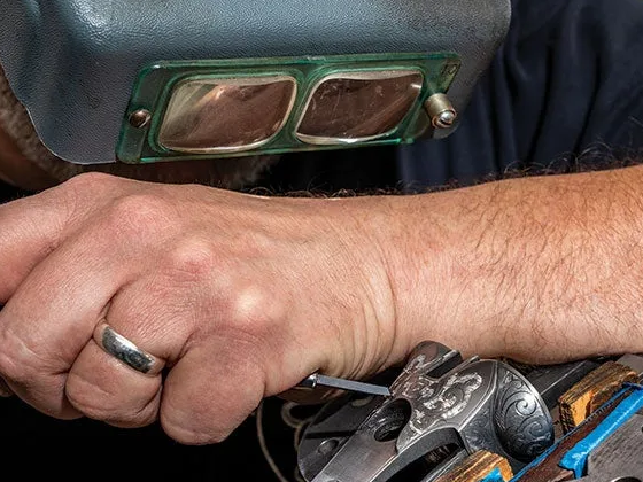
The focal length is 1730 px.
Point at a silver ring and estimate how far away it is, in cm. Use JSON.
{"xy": [126, 350], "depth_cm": 43.6}
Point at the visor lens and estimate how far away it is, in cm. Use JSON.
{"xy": [226, 114], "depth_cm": 49.4}
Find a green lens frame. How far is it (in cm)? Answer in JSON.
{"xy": [305, 77], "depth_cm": 48.9}
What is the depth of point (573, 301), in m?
0.486
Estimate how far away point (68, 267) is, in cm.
43.6
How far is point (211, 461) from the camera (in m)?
0.628
